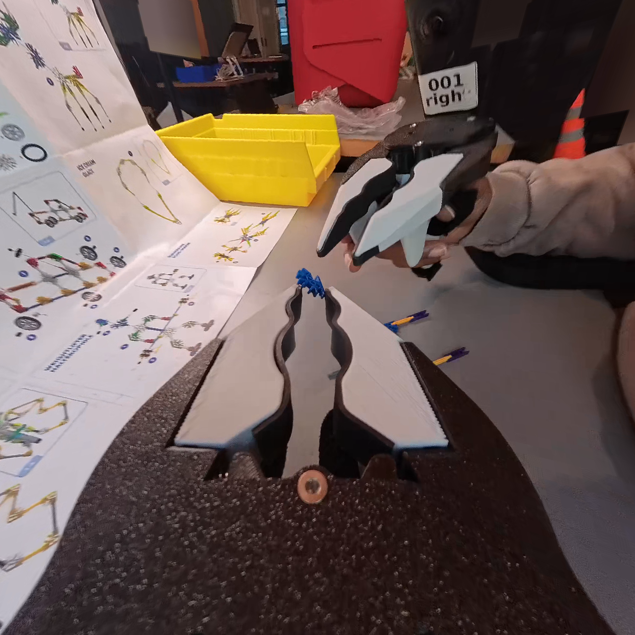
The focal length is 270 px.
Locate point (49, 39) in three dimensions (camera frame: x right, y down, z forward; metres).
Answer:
(-0.285, -0.295, 0.283)

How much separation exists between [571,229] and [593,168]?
56 mm

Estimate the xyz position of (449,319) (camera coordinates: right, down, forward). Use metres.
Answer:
(0.132, 0.002, 0.268)

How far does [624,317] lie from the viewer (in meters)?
0.236

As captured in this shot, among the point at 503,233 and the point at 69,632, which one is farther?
the point at 503,233

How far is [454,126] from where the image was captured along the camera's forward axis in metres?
0.194

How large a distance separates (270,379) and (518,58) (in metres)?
1.199

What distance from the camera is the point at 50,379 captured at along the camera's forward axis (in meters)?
0.230

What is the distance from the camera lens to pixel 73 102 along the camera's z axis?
0.303m

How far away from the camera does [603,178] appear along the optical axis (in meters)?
0.246

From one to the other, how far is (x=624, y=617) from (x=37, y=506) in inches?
12.64

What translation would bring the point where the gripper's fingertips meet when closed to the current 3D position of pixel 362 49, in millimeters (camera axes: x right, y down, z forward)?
(124, -721, 578)

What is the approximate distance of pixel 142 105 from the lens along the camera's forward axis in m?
2.644

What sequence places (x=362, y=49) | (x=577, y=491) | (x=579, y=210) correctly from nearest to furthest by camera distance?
1. (x=577, y=491)
2. (x=579, y=210)
3. (x=362, y=49)

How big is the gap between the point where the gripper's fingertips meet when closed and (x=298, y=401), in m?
0.100

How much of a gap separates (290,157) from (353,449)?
0.437 metres

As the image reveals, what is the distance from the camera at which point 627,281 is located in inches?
11.27

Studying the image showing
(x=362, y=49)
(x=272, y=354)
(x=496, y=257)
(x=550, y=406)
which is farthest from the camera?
(x=362, y=49)

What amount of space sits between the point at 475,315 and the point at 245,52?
5286 millimetres

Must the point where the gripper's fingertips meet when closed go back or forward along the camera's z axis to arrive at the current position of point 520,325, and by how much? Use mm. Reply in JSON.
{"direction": "forward", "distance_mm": 106}

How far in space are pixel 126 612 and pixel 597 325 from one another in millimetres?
369

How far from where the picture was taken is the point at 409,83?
112.7 cm

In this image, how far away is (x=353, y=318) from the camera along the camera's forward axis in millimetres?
108

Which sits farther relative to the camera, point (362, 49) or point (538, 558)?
point (362, 49)

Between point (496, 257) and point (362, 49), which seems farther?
point (362, 49)

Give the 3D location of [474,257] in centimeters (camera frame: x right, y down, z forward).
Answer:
(19.6, -7.5, 33.2)

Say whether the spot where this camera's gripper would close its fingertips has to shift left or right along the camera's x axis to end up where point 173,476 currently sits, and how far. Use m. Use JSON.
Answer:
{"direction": "left", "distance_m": 0.031}
